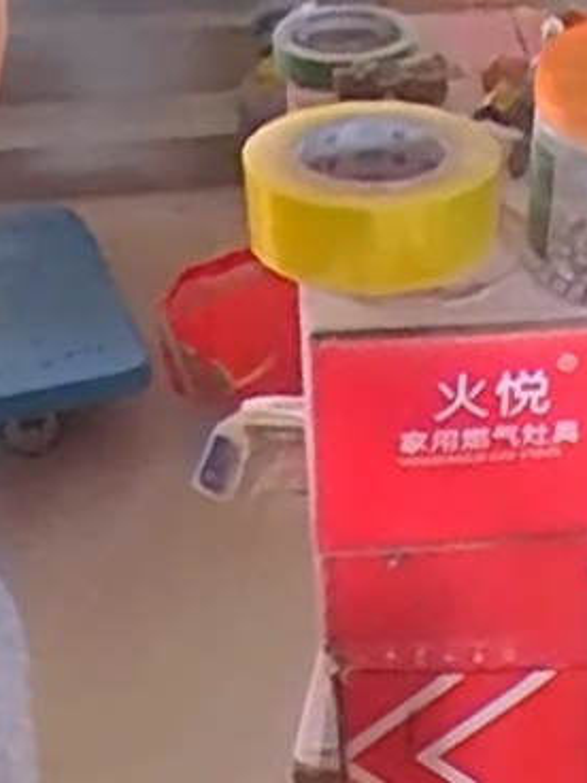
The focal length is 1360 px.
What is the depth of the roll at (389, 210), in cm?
69.7
